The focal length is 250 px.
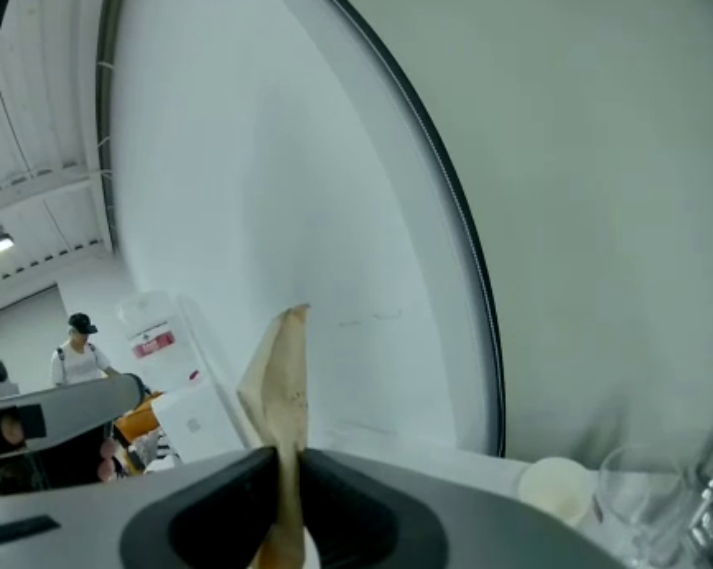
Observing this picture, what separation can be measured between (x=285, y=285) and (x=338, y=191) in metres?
0.194

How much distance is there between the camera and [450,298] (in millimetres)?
312

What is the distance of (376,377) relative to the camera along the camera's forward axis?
34.4 centimetres

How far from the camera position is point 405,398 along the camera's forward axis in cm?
31.7

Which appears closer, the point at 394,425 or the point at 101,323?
the point at 394,425

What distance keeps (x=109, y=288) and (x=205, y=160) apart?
3612 millimetres

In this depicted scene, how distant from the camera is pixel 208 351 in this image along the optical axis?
88.9cm

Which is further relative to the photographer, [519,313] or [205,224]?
[205,224]

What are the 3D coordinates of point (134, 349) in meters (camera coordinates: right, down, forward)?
(-0.886, 0.236, 0.726)

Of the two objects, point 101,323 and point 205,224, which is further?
point 101,323

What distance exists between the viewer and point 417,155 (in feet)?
1.138

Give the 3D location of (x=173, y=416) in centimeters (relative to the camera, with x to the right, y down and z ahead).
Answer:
(-70.9, 51.2, 71.6)

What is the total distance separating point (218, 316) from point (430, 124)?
71.8cm

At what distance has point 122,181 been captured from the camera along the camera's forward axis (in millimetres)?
1210

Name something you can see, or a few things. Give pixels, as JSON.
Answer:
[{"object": "packet", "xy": [279, 379]}]

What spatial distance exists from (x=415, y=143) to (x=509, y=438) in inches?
20.04

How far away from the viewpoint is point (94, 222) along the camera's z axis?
80.69 inches

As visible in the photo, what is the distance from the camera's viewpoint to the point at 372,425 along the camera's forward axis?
37.3 centimetres
